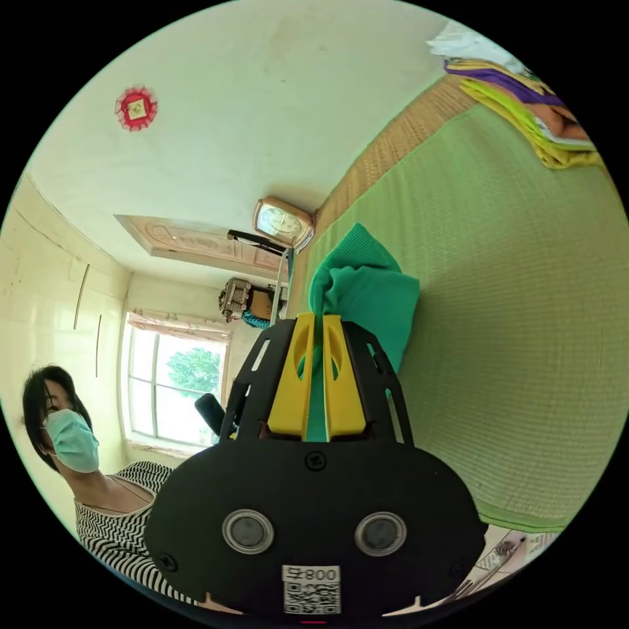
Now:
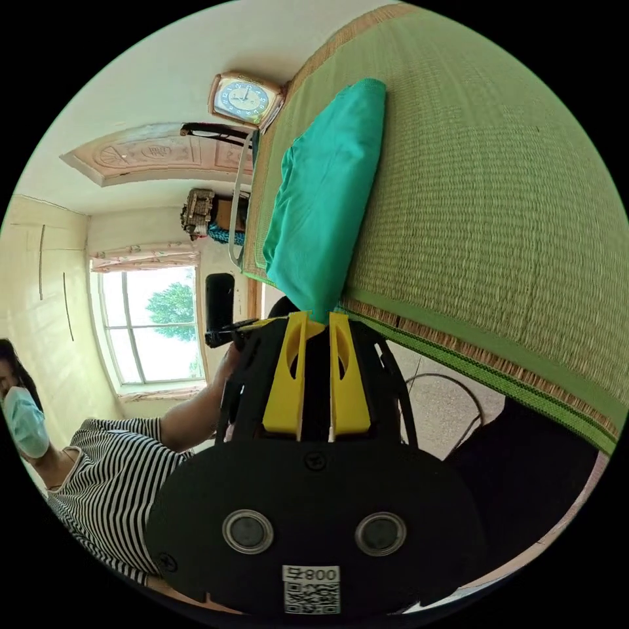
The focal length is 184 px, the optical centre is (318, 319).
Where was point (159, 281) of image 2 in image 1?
[190, 350]
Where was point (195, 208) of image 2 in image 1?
[233, 296]
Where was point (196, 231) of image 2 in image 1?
[232, 316]
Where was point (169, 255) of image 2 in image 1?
[203, 330]
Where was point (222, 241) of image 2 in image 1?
[254, 326]
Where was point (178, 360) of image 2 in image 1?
[194, 425]
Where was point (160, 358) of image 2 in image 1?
[177, 418]
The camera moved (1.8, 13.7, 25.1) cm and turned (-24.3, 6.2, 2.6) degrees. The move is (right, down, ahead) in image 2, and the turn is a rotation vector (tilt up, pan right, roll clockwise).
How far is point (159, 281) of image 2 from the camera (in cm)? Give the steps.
Same point in image 1: (190, 350)
Lens distortion: too large to triangulate
Depth by eye: about 246.2 cm
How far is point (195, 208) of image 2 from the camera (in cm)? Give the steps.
Same point in image 1: (233, 296)
Lens distortion: too large to triangulate
Depth by eye: about 171.1 cm
